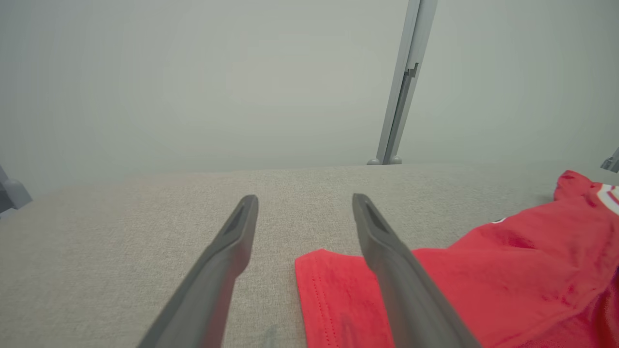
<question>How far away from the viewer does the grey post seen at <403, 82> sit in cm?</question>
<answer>62.0</answer>
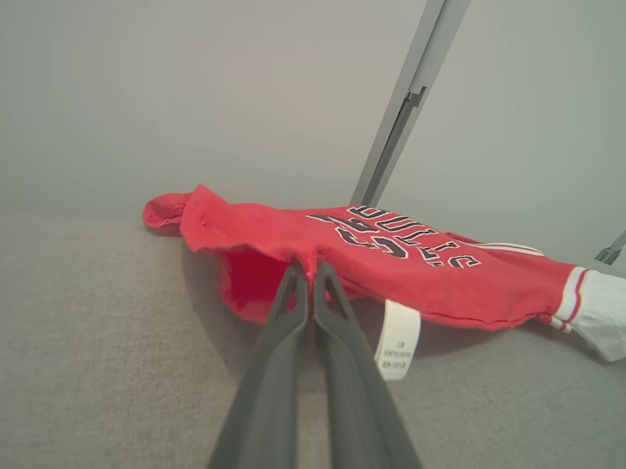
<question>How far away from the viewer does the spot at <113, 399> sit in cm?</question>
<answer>13.5</answer>
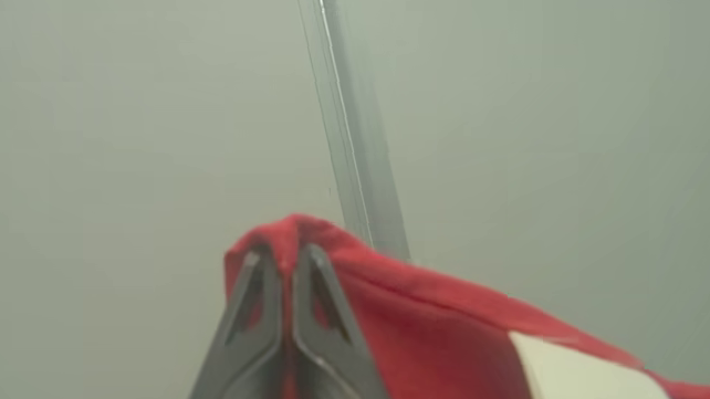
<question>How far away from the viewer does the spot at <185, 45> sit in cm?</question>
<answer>51.5</answer>
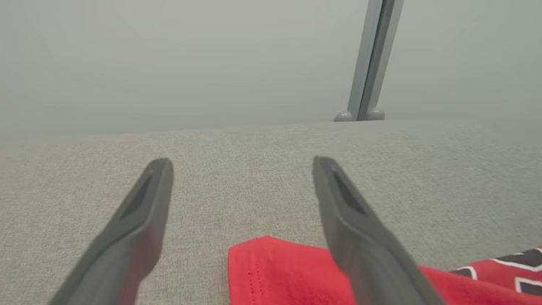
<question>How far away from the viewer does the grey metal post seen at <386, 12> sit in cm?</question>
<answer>66.2</answer>
